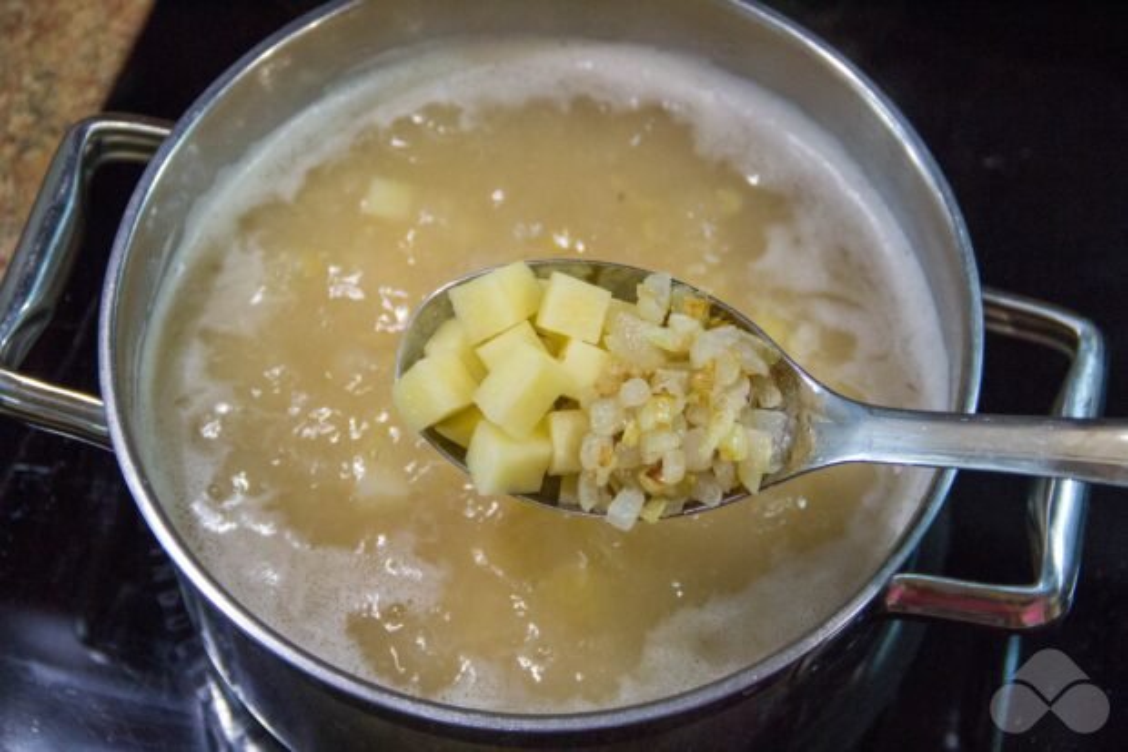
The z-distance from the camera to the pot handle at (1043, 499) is 42.2 centimetres.
